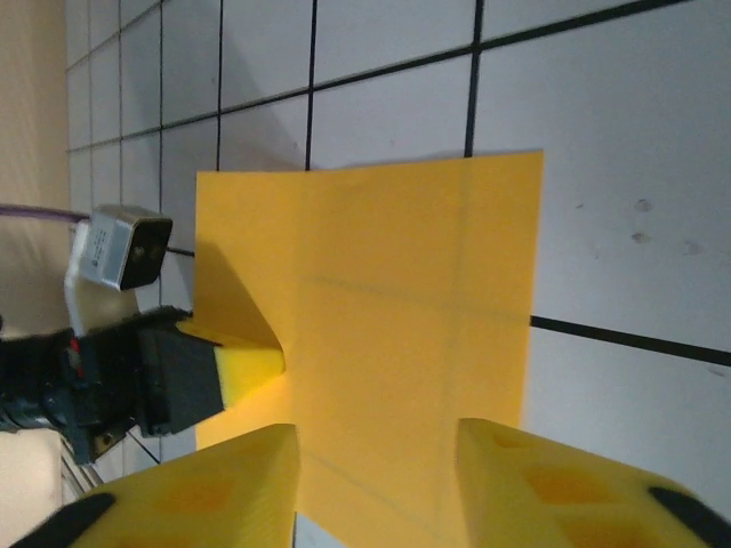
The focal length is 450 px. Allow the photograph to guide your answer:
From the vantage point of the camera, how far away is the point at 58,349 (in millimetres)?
250

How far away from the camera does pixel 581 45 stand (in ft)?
0.474

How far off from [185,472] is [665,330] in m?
0.134

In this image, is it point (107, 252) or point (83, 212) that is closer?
point (107, 252)

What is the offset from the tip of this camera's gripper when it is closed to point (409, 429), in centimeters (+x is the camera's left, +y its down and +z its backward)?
(-1.8, 3.4, -11.0)

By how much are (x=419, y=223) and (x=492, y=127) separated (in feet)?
0.158

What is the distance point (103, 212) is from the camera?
0.235 meters

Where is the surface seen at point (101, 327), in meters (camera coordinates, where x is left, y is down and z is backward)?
(0.146, 0.027, -0.248)

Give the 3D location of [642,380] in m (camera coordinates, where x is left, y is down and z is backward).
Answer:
(-0.085, 0.031, -0.137)

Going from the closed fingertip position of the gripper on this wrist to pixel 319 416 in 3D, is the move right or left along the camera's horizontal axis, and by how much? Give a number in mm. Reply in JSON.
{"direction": "left", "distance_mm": 27}

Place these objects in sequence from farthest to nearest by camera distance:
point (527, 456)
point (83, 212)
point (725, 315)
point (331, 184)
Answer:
point (83, 212)
point (331, 184)
point (725, 315)
point (527, 456)

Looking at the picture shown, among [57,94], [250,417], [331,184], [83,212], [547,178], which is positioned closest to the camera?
[547,178]

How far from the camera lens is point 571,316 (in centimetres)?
15.1

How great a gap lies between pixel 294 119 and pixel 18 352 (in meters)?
0.206

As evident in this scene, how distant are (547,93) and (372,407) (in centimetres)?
15.3

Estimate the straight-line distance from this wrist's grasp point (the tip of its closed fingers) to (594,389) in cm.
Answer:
9.1

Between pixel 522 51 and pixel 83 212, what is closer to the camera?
pixel 522 51

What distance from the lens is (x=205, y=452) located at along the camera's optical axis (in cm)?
7.7

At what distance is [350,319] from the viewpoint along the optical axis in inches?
8.93

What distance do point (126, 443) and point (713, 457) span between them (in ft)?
1.690

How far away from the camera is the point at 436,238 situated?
0.188 meters

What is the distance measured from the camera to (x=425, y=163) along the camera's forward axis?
19.0 centimetres

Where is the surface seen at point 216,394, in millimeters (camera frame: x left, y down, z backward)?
(78, 61, -237)

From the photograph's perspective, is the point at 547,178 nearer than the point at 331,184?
Yes

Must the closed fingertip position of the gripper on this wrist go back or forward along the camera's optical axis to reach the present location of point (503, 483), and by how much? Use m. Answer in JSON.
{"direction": "back", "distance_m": 0.029}

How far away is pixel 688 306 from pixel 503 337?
0.060 m

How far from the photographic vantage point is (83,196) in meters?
0.547
